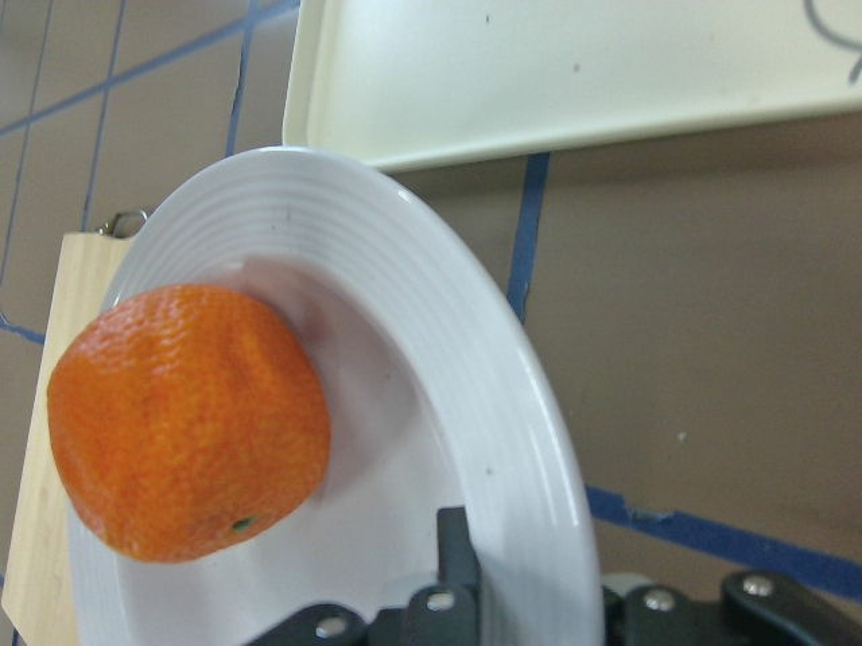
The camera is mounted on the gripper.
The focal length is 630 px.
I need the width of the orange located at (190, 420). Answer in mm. About 75 millimeters.
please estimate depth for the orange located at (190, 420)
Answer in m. About 0.161 meters.
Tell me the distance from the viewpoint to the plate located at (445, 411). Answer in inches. About 5.2 inches.
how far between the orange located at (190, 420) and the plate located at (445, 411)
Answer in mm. About 71 millimeters.
